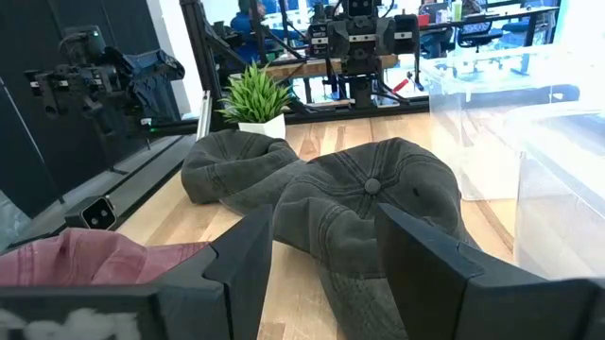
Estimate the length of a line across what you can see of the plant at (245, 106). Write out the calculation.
Physical span: about 11.0 cm
Edge pixels: (232, 122), (270, 78)
Span in pixels = sqrt((270 - 232)^2 + (122 - 78)^2) = 58 px
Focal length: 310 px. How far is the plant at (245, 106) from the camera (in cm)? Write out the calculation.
Distance = focal length * physical span / span in pixels = 310 * 11.0 / 58 = 58.8 cm
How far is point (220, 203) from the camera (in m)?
0.457
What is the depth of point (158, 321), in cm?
3.6
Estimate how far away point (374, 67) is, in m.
0.666
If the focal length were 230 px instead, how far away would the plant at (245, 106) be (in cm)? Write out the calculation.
Distance = focal length * physical span / span in pixels = 230 * 11.0 / 58 = 43.6 cm
